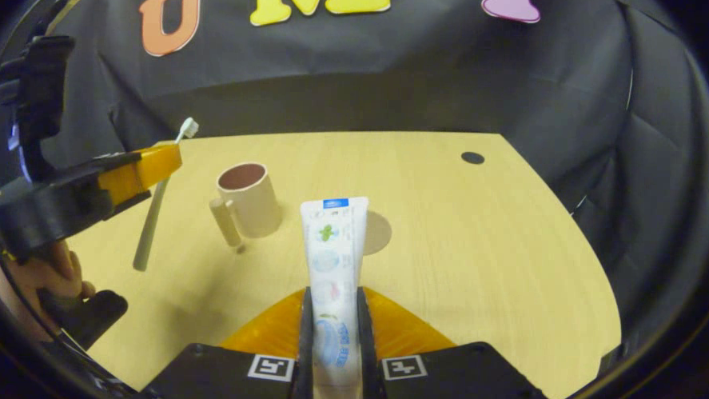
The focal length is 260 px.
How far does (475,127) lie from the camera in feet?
1.914

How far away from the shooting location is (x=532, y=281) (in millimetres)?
255

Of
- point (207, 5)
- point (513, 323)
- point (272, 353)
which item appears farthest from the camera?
point (207, 5)

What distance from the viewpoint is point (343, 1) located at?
40.5cm

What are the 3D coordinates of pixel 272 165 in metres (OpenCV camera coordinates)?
(-0.169, -0.079, 0.507)

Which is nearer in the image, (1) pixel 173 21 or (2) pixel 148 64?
(1) pixel 173 21

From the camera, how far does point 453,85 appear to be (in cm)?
51.1

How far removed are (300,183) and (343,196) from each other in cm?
8.8

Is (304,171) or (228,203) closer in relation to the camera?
(228,203)

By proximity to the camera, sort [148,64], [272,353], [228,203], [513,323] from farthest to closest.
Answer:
[148,64] → [228,203] → [513,323] → [272,353]

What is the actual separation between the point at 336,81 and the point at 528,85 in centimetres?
48.2

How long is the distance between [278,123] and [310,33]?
27.6 cm

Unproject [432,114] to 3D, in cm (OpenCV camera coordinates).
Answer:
(19.2, -23.0, 57.2)

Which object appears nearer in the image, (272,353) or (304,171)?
(272,353)

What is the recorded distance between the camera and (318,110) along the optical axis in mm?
588

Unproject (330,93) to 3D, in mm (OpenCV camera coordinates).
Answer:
(-54, -281, 554)

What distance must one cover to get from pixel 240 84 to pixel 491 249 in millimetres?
671

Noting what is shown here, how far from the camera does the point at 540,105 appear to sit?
48.6 cm

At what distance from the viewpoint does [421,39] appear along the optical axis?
443mm

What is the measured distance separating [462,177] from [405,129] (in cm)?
23.8

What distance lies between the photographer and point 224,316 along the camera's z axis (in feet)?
0.786

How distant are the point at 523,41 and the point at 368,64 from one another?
394 mm

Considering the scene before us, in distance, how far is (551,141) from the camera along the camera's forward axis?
1.785ft
